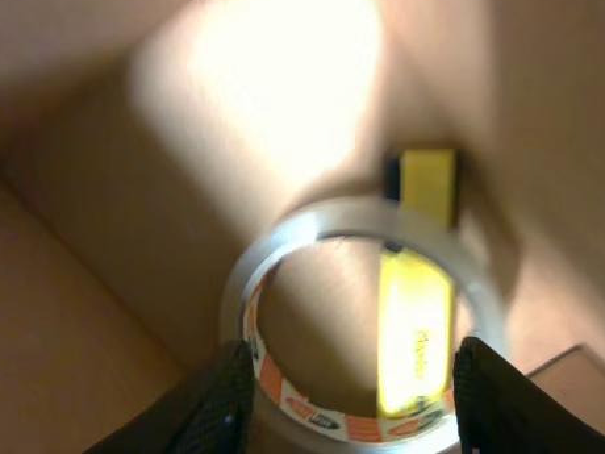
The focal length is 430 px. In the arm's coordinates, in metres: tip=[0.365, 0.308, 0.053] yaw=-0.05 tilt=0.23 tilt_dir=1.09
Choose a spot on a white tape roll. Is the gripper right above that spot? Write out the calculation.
White tape roll: pixel (368, 217)
Going straight down, the gripper lands at: (335, 274)
Error right in the picture ≈ 0.010 m
Error up in the picture ≈ 0.026 m
Picture right, in the arm's axes = (cos(yaw), sin(yaw)) = (cos(-0.05), sin(-0.05)) = (0.999, -0.050)
Picture up, in the arm's axes = (-sin(yaw), cos(yaw)) = (0.050, 0.999)
Move = error right × picture right + error up × picture up = 0.010 × (0.999, -0.050) + 0.026 × (0.050, 0.999) = (0.011, 0.025) m
Goal = tip + move = (0.365, 0.308) + (0.011, 0.025) = (0.376, 0.333) m
Distance to move = √(0.011² + 0.025²) = 0.027 m
Lined up (within 0.02 m)? 0.027 ≥ 0.02, so no
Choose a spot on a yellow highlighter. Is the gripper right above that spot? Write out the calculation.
Yellow highlighter: pixel (421, 179)
Going straight down, the gripper lands at: (335, 274)
Error right in the picture ≈ 0.027 m
Error up in the picture ≈ 0.036 m
Picture right, in the arm's axes = (cos(yaw), sin(yaw)) = (cos(-0.05), sin(-0.05)) = (0.999, -0.050)
Picture up, in the arm's axes = (-sin(yaw), cos(yaw)) = (0.050, 0.999)
Move = error right × picture right + error up × picture up = 0.027 × (0.999, -0.050) + 0.036 × (0.050, 0.999) = (0.029, 0.035) m
Goal = tip + move = (0.365, 0.308) + (0.029, 0.035) = (0.394, 0.343) m
Distance to move = √(0.029² + 0.035²) = 0.045 m
Lined up (within 0.02 m)? 0.045 ≥ 0.02, so no
